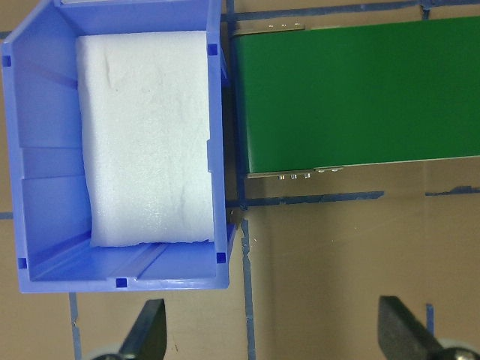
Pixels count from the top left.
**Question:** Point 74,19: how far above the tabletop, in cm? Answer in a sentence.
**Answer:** It's 2.0 centimetres up.

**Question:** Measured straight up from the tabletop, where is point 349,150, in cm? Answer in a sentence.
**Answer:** It's 5.2 centimetres up.

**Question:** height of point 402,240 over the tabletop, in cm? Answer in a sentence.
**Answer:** Its height is 0.0 centimetres.

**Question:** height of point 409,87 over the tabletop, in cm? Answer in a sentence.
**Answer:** It's 4.9 centimetres up.

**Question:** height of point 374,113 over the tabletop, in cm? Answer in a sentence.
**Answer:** It's 4.9 centimetres up.

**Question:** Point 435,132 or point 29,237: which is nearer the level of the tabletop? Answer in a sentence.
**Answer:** Point 435,132 is lower.

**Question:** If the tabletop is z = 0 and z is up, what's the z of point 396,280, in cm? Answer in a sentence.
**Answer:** It's 0.0 centimetres up.

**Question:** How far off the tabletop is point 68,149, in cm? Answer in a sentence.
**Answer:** It's 3.4 centimetres up.

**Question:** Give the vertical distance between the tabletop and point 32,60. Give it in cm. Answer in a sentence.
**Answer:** Its height is 7.4 centimetres.

